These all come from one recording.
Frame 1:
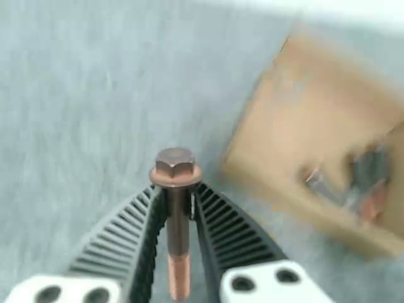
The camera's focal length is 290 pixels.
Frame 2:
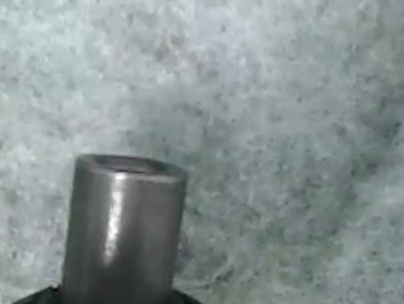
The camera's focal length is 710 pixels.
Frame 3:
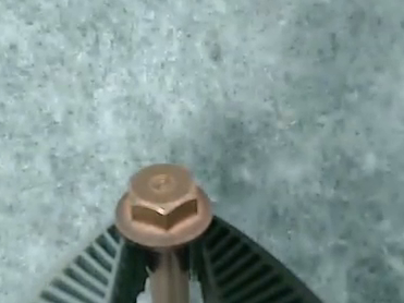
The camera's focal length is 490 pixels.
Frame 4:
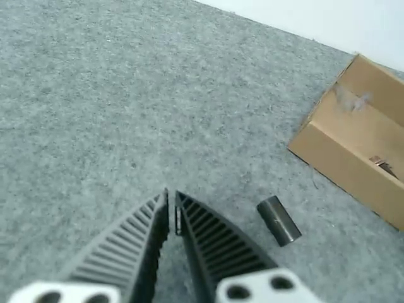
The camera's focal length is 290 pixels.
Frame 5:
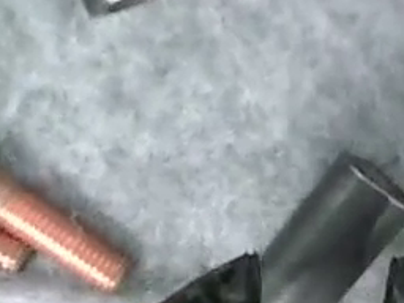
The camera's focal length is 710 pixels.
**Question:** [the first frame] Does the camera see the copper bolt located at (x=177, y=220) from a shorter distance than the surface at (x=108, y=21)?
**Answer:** Yes.

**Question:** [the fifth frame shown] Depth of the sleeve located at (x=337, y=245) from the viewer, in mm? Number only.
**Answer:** 134

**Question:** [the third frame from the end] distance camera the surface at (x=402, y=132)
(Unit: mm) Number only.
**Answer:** 156

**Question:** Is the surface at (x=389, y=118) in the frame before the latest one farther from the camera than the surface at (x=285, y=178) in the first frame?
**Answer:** Yes.

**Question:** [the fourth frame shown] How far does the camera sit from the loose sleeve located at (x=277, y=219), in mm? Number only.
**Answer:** 195

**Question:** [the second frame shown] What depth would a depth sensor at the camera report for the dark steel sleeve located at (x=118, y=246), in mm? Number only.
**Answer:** 112

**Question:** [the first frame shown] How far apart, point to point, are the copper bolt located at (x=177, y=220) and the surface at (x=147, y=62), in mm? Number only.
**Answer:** 199

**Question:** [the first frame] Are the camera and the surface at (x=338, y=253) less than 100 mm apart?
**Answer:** No.

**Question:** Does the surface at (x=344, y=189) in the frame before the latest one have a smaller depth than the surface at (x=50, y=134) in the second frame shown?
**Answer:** No.

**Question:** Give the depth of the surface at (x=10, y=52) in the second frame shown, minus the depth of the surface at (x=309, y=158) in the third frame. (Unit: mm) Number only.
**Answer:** -27

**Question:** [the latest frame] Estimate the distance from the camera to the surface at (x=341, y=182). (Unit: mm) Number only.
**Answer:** 131

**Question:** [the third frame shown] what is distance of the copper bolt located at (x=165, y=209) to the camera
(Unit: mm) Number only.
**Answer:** 106

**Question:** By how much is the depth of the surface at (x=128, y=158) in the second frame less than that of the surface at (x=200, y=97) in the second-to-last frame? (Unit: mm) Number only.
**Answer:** 117

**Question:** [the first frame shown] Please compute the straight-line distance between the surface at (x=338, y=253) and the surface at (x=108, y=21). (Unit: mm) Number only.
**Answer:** 293

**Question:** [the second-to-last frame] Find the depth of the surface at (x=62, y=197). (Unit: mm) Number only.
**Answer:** 178

